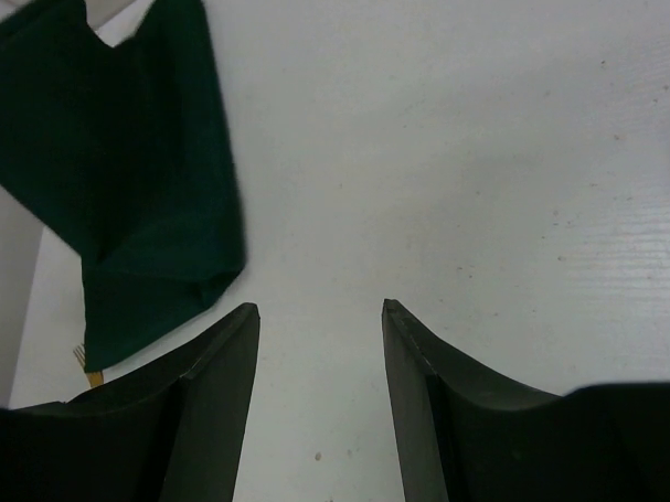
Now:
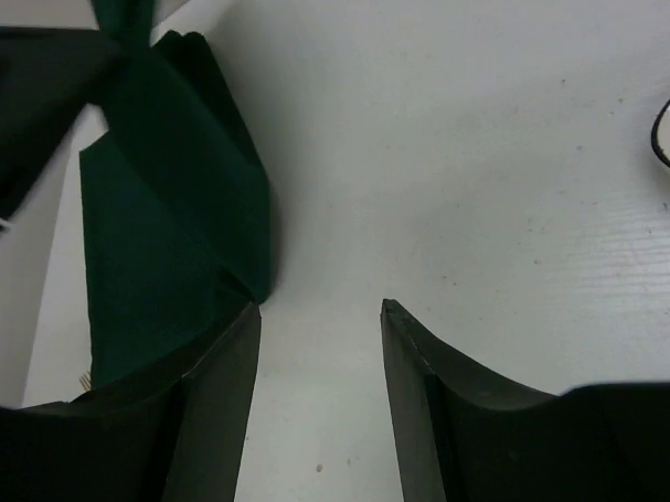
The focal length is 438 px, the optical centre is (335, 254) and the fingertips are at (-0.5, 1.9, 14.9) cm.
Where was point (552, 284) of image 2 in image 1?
[575, 282]
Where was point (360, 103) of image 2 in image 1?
[372, 77]
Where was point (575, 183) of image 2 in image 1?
[609, 176]
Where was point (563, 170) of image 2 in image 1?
[597, 161]
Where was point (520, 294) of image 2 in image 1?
[539, 290]
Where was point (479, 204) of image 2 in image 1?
[500, 194]
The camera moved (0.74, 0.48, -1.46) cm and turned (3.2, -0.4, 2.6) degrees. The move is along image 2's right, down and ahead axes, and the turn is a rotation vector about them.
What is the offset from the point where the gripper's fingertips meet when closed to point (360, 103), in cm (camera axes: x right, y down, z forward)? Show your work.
In image 1: (372, 77)
Lens distortion: small
Corrected for the turn = (372, 77) rotated by (-3.2, 0.4, -2.6) degrees = (367, 103)
Disparity in x = 367 − 360 = 7 px, too small to triangulate
Depth by eye ≈ 32.1 cm
Right of the camera = (x − centre x) × depth / focal length = (360 − 335) × 32.1 / 438 = 1.8 cm
Down from the camera = (y − centre y) × depth / focal length = (103 − 254) × 32.1 / 438 = -11.1 cm
Offset = (right, down, depth) − fingertips = (1.8, -11.1, 32.1) − (-0.5, 1.9, 14.9) = (2.3, -13.0, 17.2) cm
Between the fingers? no
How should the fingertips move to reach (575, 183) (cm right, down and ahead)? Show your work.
In image 1: (609, 176)
Lens distortion: small
Corrected for the turn = (609, 176) rotated by (-3.2, 0.4, -2.6) degrees = (607, 188)
Disparity in x = 607 − 575 = 32 px
Pixels from centre = 607 − 335 = 272 px
Depth = (focal length × move right − pixels from centre × move ahead) / disparity = (438 × 0.74 − 272 × (-1.46)) / 32 = (324.12 − (-397.12)) / 32 = 721.24 / 32 = 22.5 cm
Right of the camera ≈ 12.5 cm
Down from the camera ≈ -3.7 cm
Offset = (right, down, depth) − fingertips = (12.5, -3.7, 22.5) − (-0.5, 1.9, 14.9) = (13.0, -5.6, 7.6) cm
Between the fingers? no
